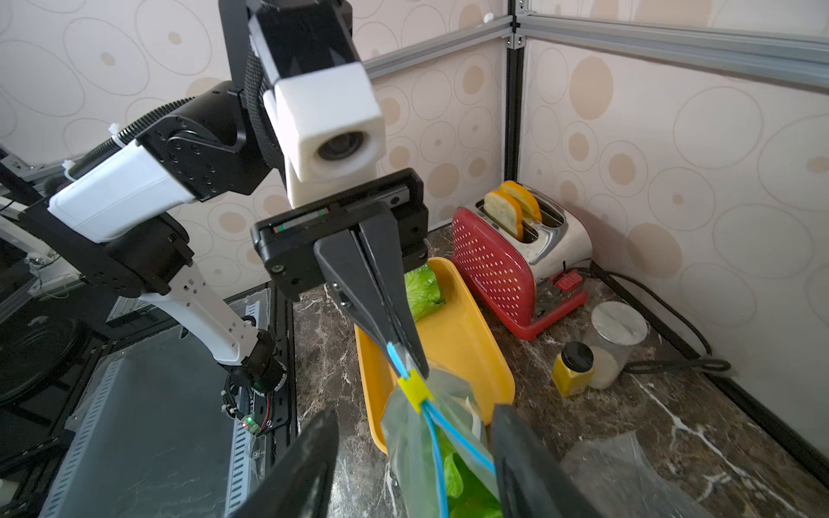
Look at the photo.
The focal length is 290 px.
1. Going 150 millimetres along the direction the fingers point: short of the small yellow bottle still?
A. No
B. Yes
B. Yes
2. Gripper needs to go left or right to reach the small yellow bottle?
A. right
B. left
A. right
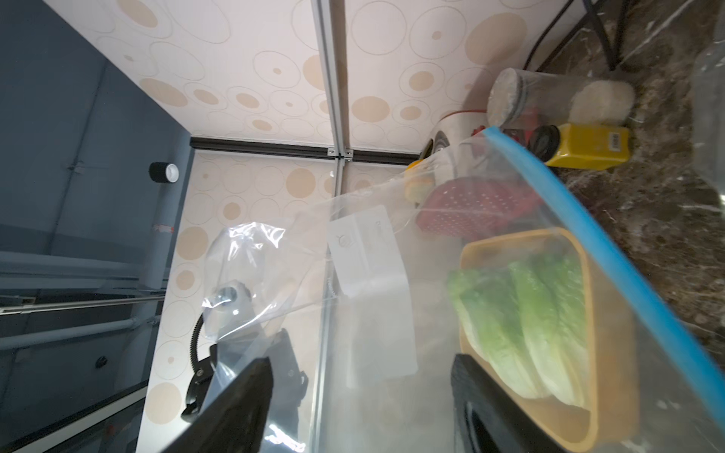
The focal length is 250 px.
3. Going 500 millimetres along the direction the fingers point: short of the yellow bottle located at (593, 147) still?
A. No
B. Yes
A. No
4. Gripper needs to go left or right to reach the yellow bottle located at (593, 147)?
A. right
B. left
A. right
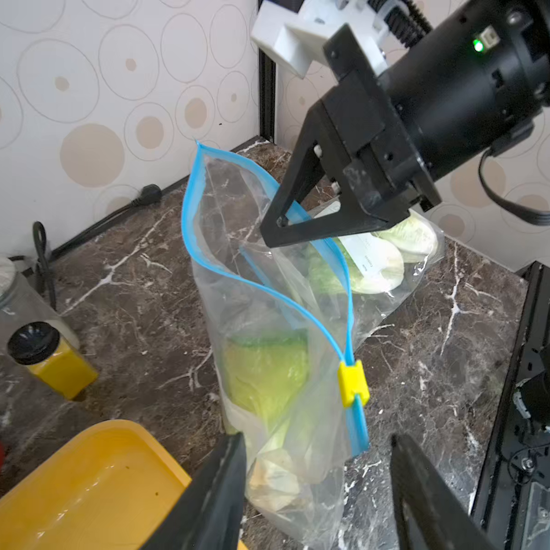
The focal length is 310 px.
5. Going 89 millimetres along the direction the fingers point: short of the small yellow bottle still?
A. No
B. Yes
B. Yes
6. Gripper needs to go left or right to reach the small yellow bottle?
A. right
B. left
B. left
